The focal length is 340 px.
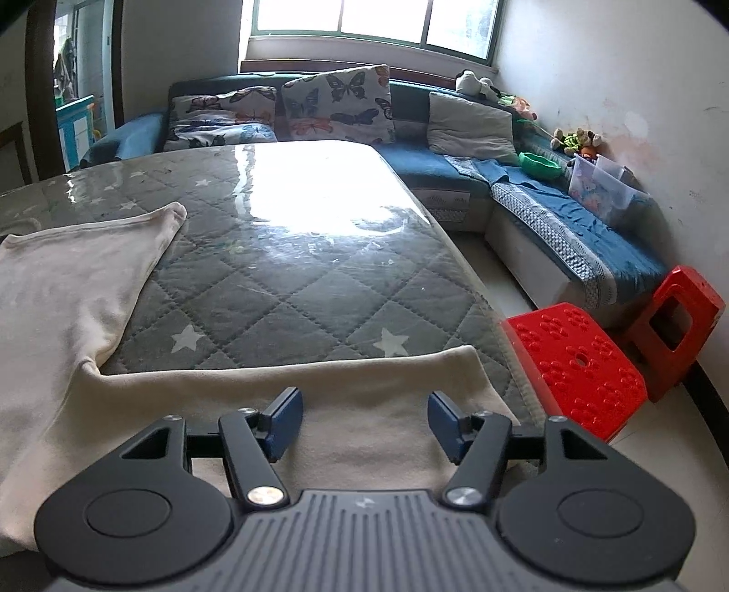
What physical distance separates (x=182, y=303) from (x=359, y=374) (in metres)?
0.133

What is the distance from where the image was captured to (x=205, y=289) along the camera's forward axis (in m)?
0.224

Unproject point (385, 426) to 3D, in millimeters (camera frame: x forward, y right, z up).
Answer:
(166, 11, -56)

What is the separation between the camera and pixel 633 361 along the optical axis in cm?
116.2

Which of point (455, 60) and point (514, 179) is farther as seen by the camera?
point (455, 60)

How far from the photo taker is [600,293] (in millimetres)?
1005

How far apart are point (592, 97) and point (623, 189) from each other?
30.71 inches

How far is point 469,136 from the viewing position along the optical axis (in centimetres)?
177.3

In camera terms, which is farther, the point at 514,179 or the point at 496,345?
the point at 514,179

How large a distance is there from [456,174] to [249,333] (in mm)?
1541

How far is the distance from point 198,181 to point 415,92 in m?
1.855

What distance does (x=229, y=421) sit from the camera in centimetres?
8.8

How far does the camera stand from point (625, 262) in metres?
1.058

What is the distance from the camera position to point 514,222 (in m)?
1.397

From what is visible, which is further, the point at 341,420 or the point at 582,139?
the point at 582,139

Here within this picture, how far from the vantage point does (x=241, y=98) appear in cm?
145.9

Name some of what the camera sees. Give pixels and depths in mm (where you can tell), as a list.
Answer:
- table [291, 291]: 233 mm
- blue sofa [410, 159]: 1559 mm
- garment [68, 291]

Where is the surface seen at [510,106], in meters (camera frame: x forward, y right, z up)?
(1.832, 0.992, 1.425)
